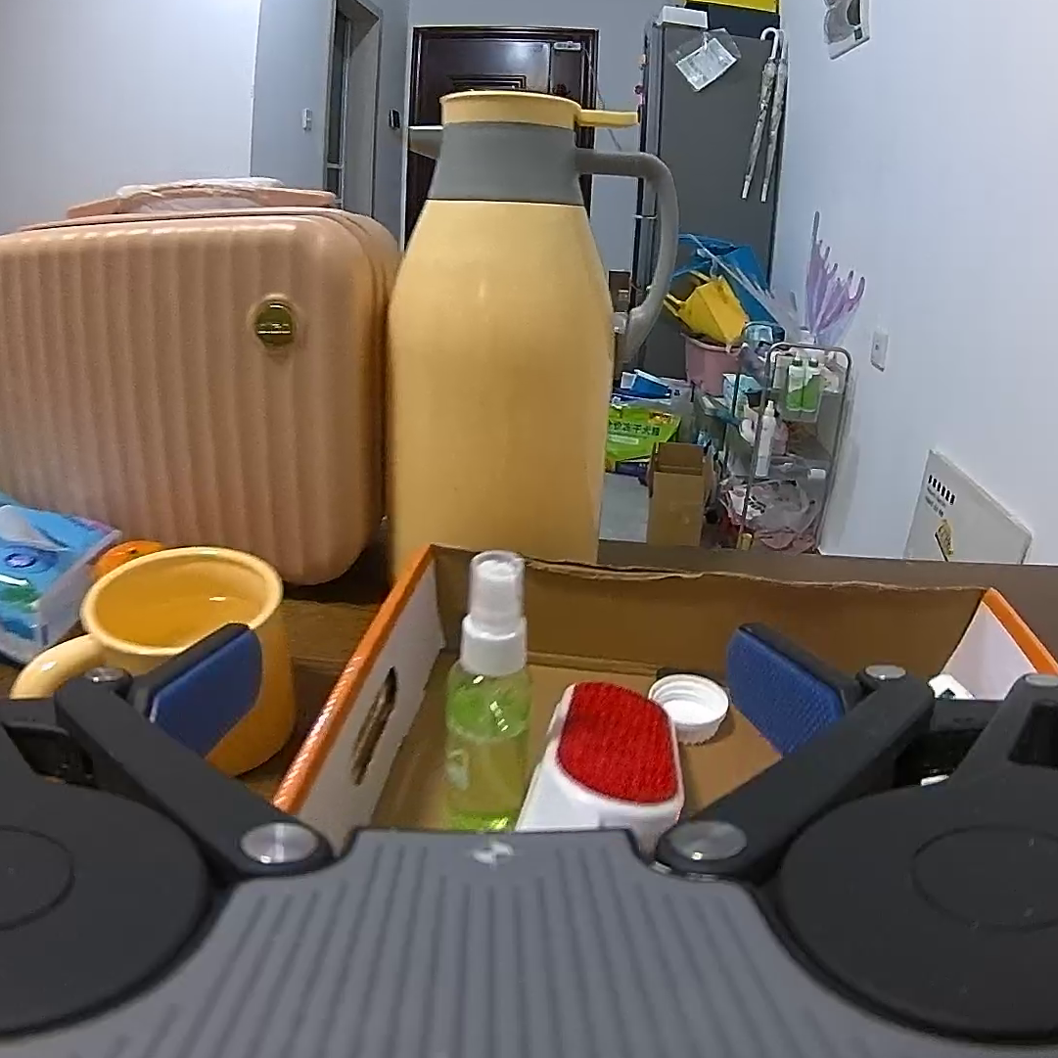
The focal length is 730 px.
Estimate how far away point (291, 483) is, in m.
0.419
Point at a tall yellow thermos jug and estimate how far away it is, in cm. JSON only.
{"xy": [500, 365], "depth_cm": 39.5}
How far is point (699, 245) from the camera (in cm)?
254.3
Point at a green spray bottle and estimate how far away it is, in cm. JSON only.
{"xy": [490, 708], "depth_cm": 25.0}
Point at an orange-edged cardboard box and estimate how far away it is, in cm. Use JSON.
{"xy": [706, 603], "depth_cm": 37.2}
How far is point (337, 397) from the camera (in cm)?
40.5
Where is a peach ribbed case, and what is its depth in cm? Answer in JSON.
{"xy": [167, 385], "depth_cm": 40.5}
